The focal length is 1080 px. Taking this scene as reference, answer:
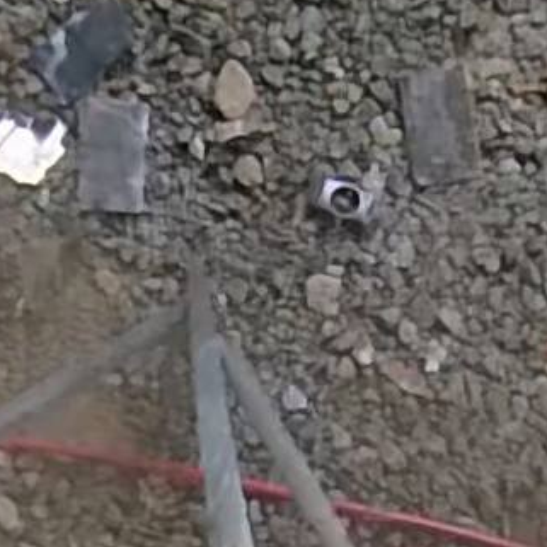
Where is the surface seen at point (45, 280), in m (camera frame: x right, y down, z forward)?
(-0.242, 0.007, 1.162)

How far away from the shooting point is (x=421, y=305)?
1088 millimetres

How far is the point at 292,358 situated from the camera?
3.640 ft

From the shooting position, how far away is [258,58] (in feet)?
3.69

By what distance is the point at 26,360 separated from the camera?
1170 mm

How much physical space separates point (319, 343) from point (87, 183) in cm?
30.0

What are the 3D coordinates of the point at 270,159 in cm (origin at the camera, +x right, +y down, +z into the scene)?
(-0.3, -11.7, 111.6)

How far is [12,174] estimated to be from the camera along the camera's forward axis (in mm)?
1174

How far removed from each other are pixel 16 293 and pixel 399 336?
0.41 meters

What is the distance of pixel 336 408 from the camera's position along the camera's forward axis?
1.10 m

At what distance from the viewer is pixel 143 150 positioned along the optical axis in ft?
3.76

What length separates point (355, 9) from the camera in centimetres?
111.0

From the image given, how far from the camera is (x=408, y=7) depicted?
1.10 meters

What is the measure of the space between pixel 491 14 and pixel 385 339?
346 millimetres

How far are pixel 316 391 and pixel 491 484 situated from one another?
0.655 feet

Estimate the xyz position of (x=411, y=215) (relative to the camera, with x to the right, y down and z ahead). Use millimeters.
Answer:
(141, -59, 1097)

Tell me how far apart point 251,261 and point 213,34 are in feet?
0.78

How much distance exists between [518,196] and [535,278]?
0.275ft
